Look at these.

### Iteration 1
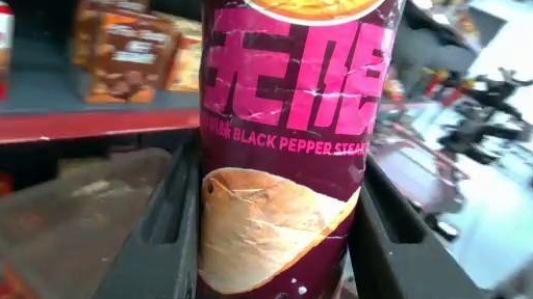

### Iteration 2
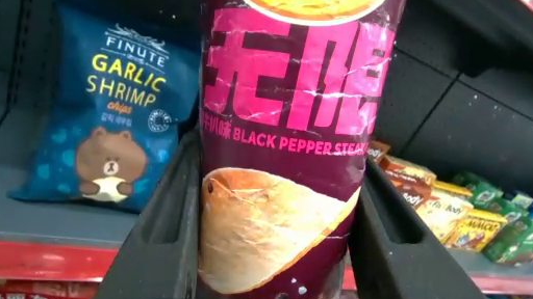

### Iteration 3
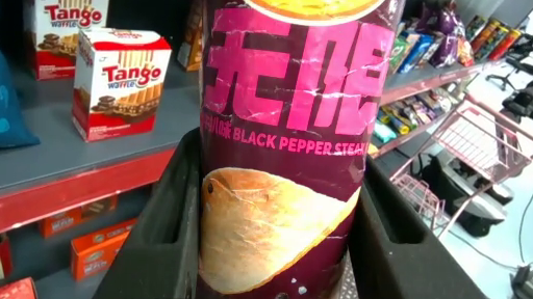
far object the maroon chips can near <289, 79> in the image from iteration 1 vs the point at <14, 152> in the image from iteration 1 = point at <14, 152> in the image from iteration 1
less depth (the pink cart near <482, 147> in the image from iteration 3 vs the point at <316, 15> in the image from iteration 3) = point at <316, 15> in the image from iteration 3
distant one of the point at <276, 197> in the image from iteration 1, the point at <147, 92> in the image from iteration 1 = point at <147, 92> in the image from iteration 1
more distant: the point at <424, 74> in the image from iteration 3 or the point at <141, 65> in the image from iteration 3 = point at <424, 74> in the image from iteration 3
